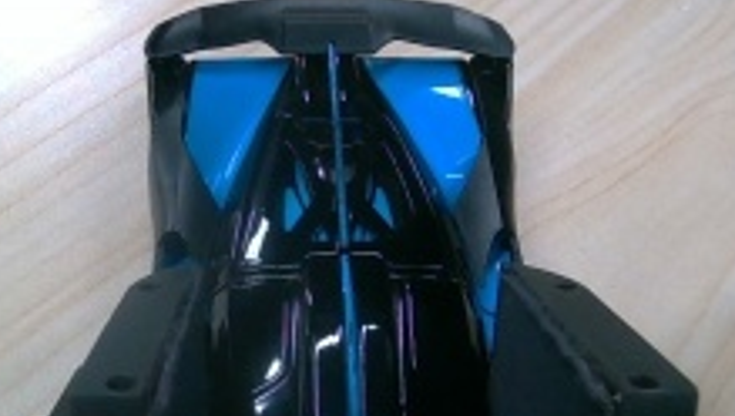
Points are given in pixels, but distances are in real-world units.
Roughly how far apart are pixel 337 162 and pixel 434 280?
0.96 inches

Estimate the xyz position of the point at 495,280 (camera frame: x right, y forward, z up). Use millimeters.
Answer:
(18, 105, -10)

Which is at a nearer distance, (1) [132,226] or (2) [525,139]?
(1) [132,226]

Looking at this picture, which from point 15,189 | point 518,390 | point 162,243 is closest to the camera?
point 518,390

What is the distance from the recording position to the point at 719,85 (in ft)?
0.622

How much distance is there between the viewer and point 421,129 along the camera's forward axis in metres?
0.121

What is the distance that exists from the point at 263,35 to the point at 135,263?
0.173 feet

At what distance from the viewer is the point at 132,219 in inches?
5.95

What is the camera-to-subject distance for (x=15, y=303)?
13.7cm

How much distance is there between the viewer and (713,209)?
0.549 feet

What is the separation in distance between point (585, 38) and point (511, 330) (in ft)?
0.409

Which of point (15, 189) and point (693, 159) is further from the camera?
point (693, 159)

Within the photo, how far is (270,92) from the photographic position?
123 millimetres

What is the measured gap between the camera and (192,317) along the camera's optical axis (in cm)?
8.4

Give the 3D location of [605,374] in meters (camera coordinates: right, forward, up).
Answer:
(0.023, 0.072, -0.016)

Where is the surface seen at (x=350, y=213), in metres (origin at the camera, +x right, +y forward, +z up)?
(-0.003, 0.104, -0.001)

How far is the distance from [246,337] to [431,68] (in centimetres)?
6.2

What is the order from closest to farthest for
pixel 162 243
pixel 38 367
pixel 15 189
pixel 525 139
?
pixel 162 243, pixel 38 367, pixel 15 189, pixel 525 139

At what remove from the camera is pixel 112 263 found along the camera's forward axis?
0.474 ft

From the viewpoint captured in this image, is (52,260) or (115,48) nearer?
(52,260)

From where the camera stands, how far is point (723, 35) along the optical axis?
0.200 meters

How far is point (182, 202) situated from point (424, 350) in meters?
0.043

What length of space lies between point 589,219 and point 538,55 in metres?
0.049
